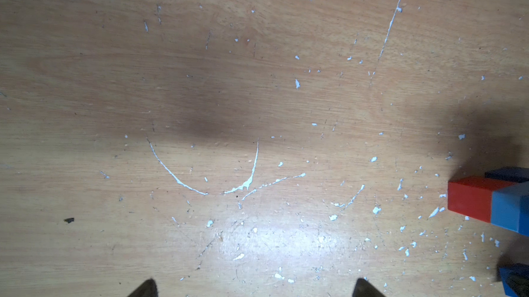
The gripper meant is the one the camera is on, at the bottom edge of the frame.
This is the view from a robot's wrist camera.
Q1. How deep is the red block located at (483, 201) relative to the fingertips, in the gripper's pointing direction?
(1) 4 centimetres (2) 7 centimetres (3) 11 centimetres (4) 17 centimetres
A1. (3) 11 centimetres

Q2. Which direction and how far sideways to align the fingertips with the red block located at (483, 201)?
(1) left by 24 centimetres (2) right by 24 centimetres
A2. (2) right by 24 centimetres

